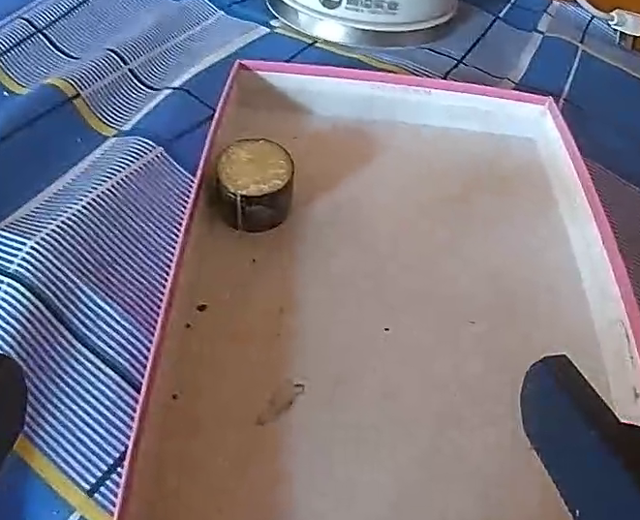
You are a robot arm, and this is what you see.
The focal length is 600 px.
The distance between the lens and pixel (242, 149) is 27 cm.
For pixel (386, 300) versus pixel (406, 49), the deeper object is pixel (406, 49).
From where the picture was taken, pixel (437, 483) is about 21 cm away.
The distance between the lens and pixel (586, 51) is 44 cm.
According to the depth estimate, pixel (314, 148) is 32 cm from the camera.
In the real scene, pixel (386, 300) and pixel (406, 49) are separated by 23 cm, point to point.
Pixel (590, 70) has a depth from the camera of 42 cm.
